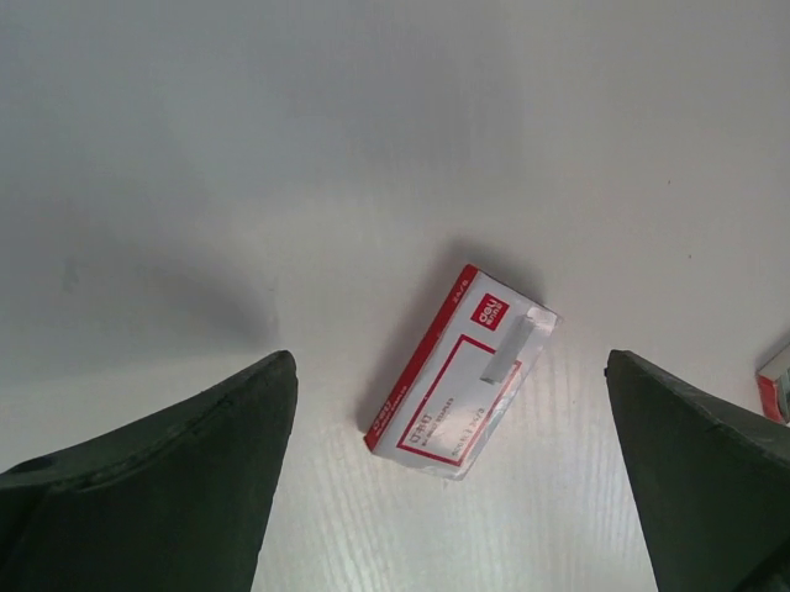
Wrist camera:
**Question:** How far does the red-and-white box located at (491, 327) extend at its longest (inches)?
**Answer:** 2.7 inches

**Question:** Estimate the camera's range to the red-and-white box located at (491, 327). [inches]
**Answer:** 6.8 inches

